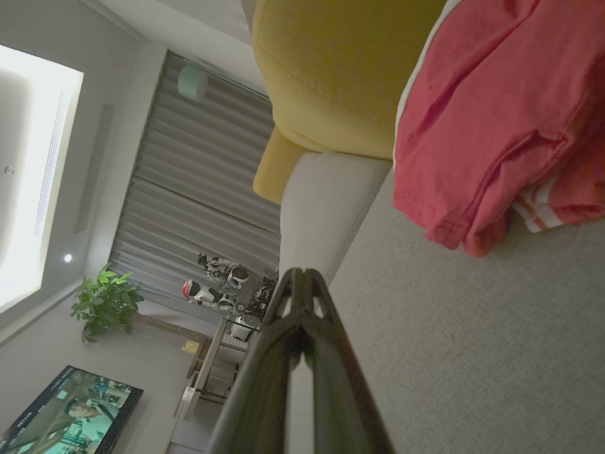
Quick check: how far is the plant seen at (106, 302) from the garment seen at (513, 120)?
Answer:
~3.84m
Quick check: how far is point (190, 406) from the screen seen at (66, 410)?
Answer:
~1.09m
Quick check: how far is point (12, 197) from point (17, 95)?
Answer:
~0.85m
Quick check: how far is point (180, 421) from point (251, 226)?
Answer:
~2.28m
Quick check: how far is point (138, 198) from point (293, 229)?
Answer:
~3.34m
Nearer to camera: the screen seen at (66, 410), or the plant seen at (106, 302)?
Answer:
the screen
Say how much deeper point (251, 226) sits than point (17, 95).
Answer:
~1.76m
